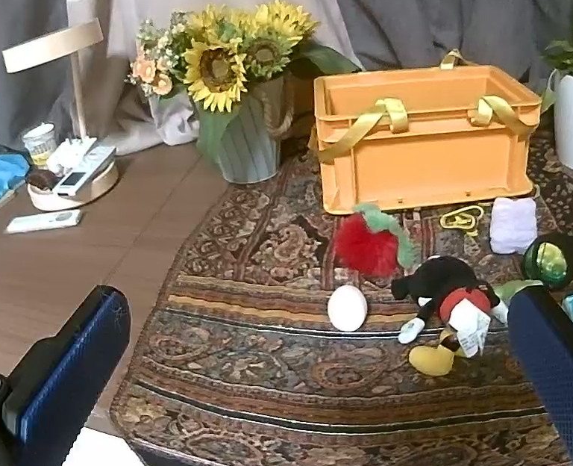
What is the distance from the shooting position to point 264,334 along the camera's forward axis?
1.492 feet

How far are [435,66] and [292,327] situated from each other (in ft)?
1.748

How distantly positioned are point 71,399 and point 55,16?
95.9 cm

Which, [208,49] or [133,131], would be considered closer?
[208,49]

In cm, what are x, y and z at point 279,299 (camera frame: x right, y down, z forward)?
(-0.8, 7.2, 49.6)

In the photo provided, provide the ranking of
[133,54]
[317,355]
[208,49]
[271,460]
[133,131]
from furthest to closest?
[133,131] > [133,54] > [208,49] > [317,355] > [271,460]

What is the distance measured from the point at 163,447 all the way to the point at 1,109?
0.849 m

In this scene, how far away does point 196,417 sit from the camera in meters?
0.378

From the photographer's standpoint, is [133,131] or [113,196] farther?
[133,131]

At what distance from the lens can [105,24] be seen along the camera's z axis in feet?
2.626

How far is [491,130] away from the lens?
20.93 inches

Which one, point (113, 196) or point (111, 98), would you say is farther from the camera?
point (111, 98)

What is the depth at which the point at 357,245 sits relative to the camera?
48.6cm

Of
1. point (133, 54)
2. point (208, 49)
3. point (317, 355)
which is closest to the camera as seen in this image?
point (317, 355)

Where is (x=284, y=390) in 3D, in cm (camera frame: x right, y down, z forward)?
(-0.3, 14.2, 39.3)

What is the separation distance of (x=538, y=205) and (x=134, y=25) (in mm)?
746

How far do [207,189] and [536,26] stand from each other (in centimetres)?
66.1

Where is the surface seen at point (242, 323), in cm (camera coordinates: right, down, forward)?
(-4.6, 9.5, 47.1)

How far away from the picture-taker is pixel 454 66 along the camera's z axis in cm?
65.7

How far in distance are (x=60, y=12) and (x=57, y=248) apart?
0.506 meters

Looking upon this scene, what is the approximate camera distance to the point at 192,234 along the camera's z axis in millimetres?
622

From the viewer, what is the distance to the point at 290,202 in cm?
64.7

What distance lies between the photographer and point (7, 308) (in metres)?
0.523
